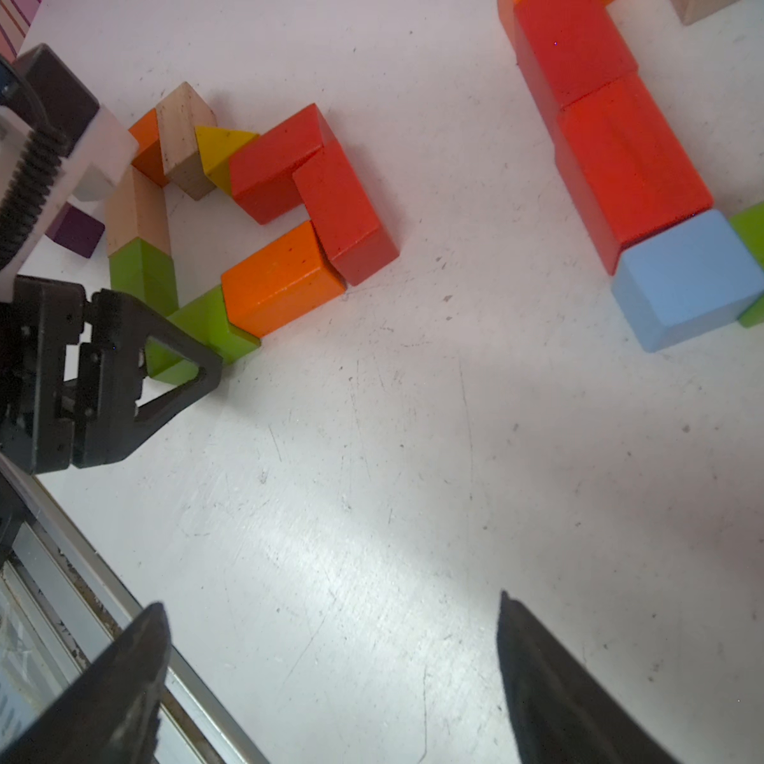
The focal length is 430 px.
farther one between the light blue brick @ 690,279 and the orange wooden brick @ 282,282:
the orange wooden brick
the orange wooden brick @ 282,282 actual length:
6.1 cm
